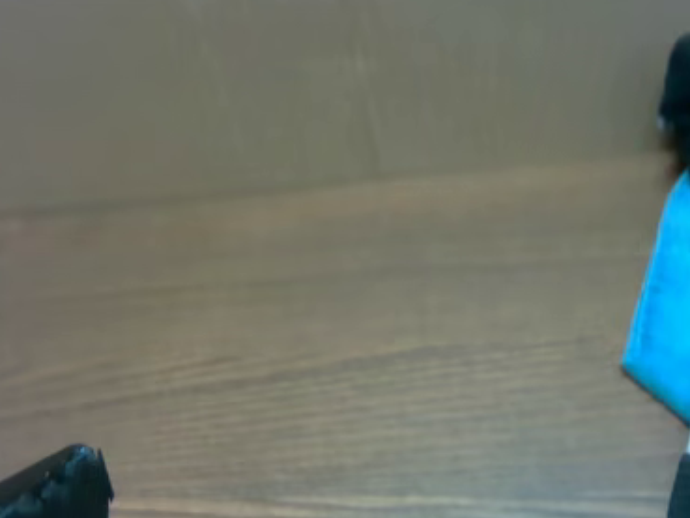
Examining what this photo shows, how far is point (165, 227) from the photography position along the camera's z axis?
2.175 ft

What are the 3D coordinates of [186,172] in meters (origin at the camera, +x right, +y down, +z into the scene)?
(-0.174, -0.095, 0.683)

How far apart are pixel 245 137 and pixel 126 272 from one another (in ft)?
0.596

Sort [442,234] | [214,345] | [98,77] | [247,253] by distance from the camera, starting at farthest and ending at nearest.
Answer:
[98,77] → [247,253] → [442,234] → [214,345]

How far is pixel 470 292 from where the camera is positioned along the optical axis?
1.550 feet

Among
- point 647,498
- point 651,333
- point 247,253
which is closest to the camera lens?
point 647,498

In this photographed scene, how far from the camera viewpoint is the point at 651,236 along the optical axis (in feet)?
1.567

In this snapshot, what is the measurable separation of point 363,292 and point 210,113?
0.886 feet

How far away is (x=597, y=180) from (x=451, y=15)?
0.671 feet

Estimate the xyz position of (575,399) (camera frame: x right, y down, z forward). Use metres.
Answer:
(0.145, 0.088, 0.372)

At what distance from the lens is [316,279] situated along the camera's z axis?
52.9 centimetres

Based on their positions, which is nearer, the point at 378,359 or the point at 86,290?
the point at 378,359

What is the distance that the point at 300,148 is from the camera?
2.108ft

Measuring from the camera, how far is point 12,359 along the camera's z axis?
53.1 centimetres

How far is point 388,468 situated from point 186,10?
449 mm

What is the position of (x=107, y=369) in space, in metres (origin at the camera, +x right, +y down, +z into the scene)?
(-0.187, 0.088, 0.495)

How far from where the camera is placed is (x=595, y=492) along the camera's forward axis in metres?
0.321

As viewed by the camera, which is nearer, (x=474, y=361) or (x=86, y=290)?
(x=474, y=361)

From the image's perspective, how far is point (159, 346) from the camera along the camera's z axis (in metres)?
0.502

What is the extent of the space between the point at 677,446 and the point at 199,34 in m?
0.523

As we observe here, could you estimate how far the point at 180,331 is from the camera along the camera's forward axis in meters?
0.512

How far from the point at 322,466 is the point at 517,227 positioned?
0.273 m

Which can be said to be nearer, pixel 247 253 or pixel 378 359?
pixel 378 359
